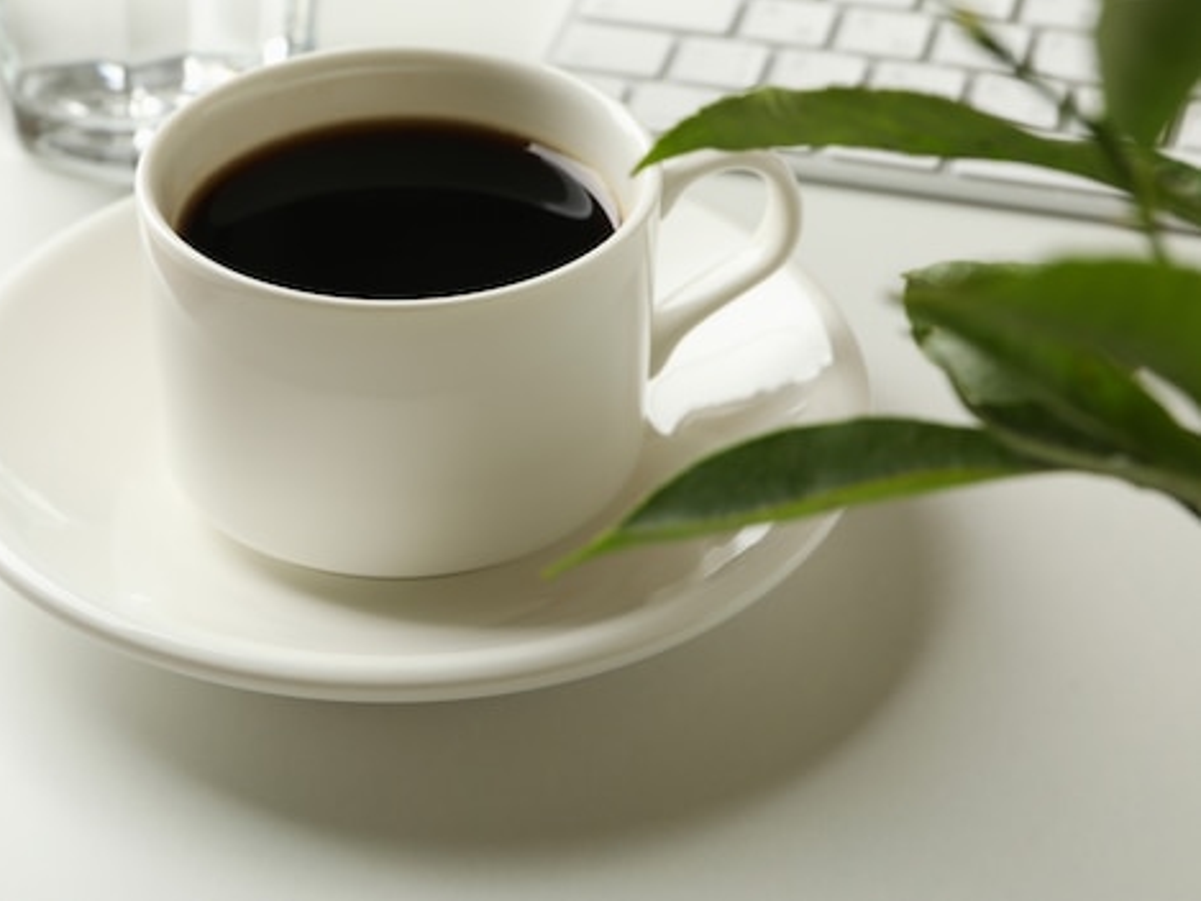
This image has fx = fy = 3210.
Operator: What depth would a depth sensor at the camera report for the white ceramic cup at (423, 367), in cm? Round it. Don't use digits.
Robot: Forty-eight centimetres.
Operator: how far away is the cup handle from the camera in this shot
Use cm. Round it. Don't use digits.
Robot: Fifty-three centimetres.
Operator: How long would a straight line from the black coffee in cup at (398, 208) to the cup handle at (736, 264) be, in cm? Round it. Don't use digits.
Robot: Six centimetres.
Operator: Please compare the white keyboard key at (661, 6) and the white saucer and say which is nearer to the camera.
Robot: The white saucer.
